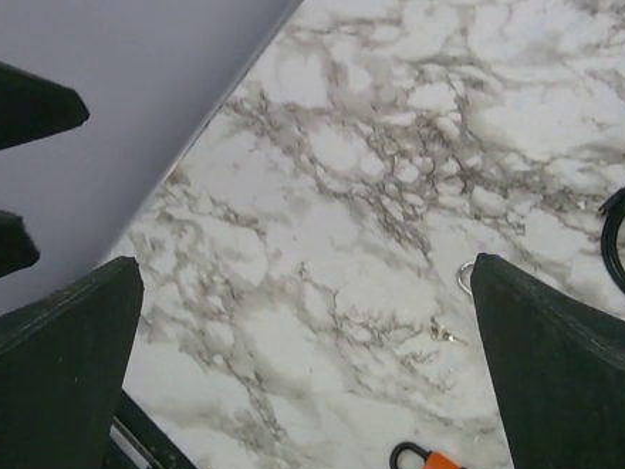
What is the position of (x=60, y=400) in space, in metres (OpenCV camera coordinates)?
(-0.047, 0.031, 0.107)

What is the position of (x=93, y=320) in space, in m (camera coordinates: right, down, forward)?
(-0.046, 0.018, 0.120)

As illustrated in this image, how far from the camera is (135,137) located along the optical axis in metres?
0.72

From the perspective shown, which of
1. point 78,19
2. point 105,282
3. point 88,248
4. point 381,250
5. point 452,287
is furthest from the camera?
point 88,248

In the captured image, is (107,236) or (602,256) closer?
(602,256)

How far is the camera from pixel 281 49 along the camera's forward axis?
741mm

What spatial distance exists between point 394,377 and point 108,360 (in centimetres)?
40.9

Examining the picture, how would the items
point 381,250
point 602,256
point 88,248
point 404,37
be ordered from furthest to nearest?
1. point 88,248
2. point 404,37
3. point 381,250
4. point 602,256

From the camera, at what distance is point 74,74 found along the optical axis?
2.064 feet

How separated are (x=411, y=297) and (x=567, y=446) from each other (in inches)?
17.40

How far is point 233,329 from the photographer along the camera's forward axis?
596mm

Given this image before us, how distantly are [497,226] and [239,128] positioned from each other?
1.160ft

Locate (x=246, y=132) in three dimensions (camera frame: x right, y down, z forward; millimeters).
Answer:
(-83, -129, 704)

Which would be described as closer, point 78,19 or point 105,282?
point 105,282

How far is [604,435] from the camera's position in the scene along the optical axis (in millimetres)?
79

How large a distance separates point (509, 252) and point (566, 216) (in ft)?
0.20

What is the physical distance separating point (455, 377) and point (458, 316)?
0.176 ft

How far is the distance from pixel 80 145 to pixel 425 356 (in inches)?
18.47

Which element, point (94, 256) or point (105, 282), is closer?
point (105, 282)

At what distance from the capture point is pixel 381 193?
1.930 feet

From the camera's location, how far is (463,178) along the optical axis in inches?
21.88

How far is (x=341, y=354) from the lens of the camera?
1.760 feet

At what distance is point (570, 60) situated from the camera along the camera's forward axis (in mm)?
559
